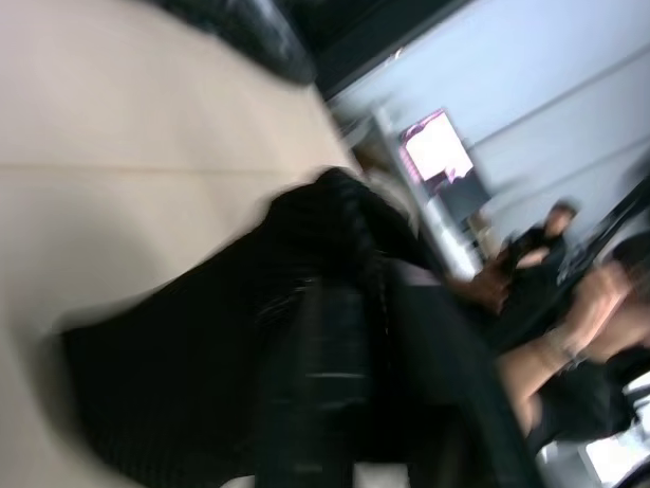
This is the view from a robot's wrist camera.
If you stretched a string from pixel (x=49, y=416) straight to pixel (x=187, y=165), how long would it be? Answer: ~7.3 inches
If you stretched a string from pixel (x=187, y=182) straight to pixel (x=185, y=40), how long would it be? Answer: ~7.0 inches
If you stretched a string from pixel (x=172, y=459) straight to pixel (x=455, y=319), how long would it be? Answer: ~4.7 inches
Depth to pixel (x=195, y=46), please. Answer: ~15.3 inches
